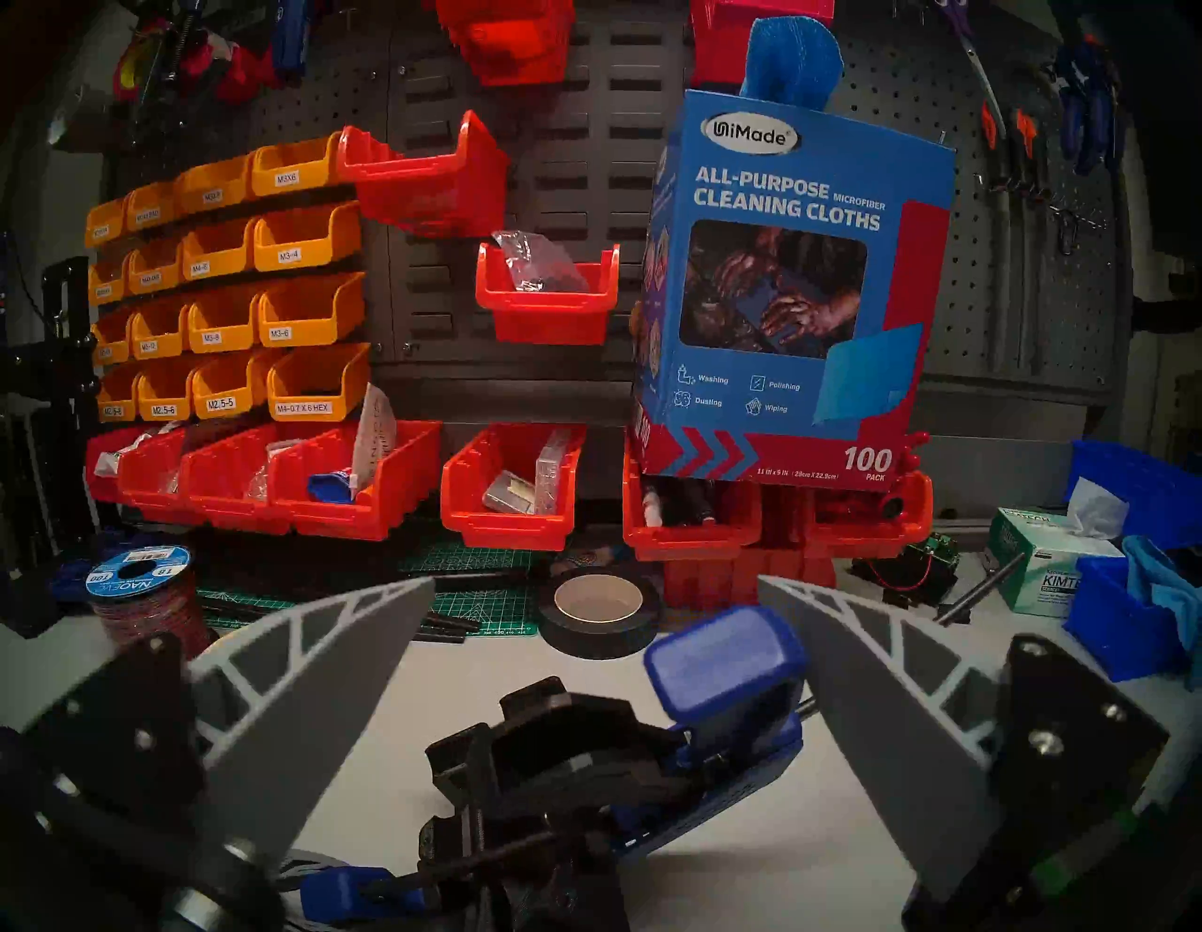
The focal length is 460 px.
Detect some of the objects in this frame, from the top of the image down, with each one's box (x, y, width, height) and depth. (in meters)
- red plastic bin: [690, 0, 145, 86]; 0.310 m
- red plastic bin: [436, 0, 139, 86]; 0.328 m
- blue cloth: [740, 16, 104, 95]; 0.235 m
- red plastic bin: [338, 110, 171, 129]; 0.327 m
- orange plastic bin: [254, 202, 107, 69]; 0.448 m
- clear plastic bag: [493, 231, 96, 62]; 0.357 m
- red plastic bin: [476, 243, 143, 102]; 0.334 m
- orange plastic bin: [255, 272, 110, 74]; 0.465 m
- red plastic bin: [268, 420, 174, 120]; 0.404 m
- red plastic bin: [180, 422, 147, 113]; 0.388 m
- red plastic bin: [440, 424, 146, 127]; 0.374 m
- red plastic bin: [117, 428, 86, 97]; 0.386 m
- red plastic bin: [622, 433, 140, 128]; 0.347 m
- green cutting mat: [400, 542, 138, 94]; 0.422 m
- black tape roll: [538, 567, 124, 93]; 0.386 m

